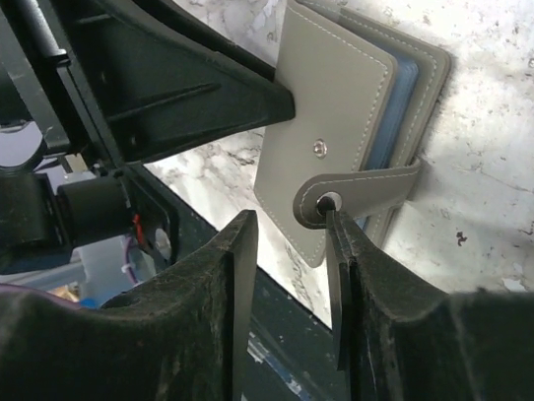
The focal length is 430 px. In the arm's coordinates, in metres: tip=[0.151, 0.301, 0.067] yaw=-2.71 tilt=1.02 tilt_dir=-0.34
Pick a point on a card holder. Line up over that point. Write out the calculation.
Card holder: pixel (351, 63)
Going straight down, the gripper lands at: (294, 219)
Gap right in the picture ≈ -0.006 m (measured parallel to the ground, though from here the point appears right of the landing spot)
Gap up in the picture ≈ 0.053 m
Picture right, in the arm's axes = (cos(yaw), sin(yaw)) = (cos(-2.71), sin(-2.71)) = (-0.908, -0.418)
Picture up, in the arm's axes = (-sin(yaw), cos(yaw)) = (0.418, -0.908)
Move = gap right × picture right + gap up × picture up = -0.006 × (-0.908, -0.418) + 0.053 × (0.418, -0.908) = (0.028, -0.046) m
Target = tip + move = (0.151, 0.301) + (0.028, -0.046) = (0.179, 0.255) m
Distance to move = √(0.028² + (-0.046)²) = 0.054 m
Lined up before the move (within 0.02 m)? 0.054 ≥ 0.02, so no
